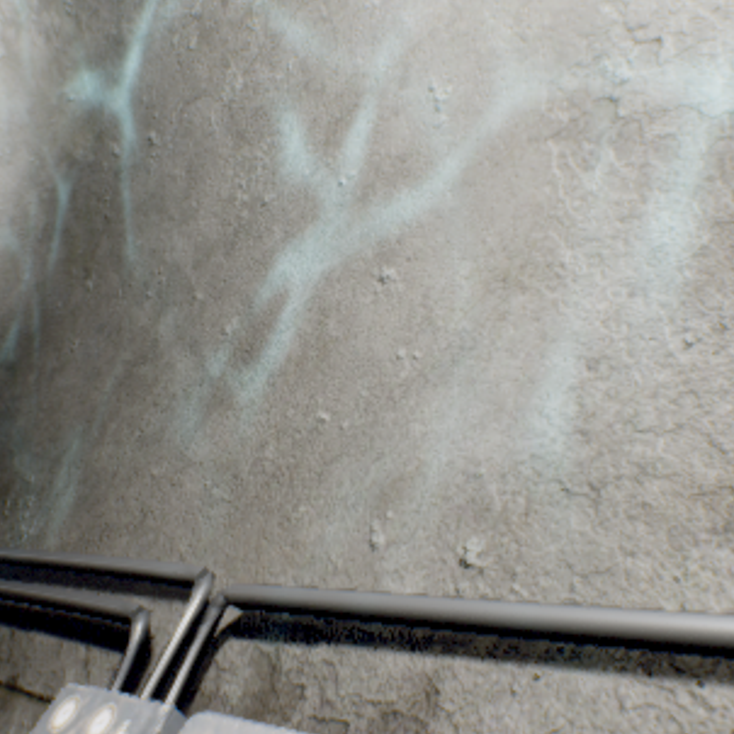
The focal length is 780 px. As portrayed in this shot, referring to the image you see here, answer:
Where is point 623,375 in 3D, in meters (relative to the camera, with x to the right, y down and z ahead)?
(0.37, 0.01, 1.14)

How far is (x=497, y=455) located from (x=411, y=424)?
0.21 metres

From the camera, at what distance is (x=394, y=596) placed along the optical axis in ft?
3.68

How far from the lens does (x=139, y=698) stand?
1.30 metres

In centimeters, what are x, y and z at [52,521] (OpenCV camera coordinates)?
(-88, 43, 213)

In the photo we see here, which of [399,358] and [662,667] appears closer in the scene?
[662,667]

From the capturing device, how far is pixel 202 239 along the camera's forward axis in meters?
2.15

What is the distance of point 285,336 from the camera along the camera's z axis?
1.79 meters

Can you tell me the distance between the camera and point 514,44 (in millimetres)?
1506

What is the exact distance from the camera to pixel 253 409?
1.76 meters

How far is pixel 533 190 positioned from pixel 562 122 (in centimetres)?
13

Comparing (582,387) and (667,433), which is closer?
(667,433)

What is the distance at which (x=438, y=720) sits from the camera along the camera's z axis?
40.5 inches

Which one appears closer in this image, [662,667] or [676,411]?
[662,667]

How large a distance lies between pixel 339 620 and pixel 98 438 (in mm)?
1199

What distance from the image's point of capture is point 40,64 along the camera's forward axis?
277cm

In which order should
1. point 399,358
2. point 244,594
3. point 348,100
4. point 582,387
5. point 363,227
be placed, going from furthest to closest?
point 348,100, point 363,227, point 399,358, point 244,594, point 582,387

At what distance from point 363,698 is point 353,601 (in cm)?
14

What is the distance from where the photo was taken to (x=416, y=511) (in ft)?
4.21

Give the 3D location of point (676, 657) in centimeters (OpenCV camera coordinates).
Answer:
(34, 32, 89)

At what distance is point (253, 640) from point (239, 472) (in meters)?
0.42

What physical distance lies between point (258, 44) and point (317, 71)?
26 centimetres

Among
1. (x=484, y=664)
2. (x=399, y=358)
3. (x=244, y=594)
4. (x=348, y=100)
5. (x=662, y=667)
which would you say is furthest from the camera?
(x=348, y=100)
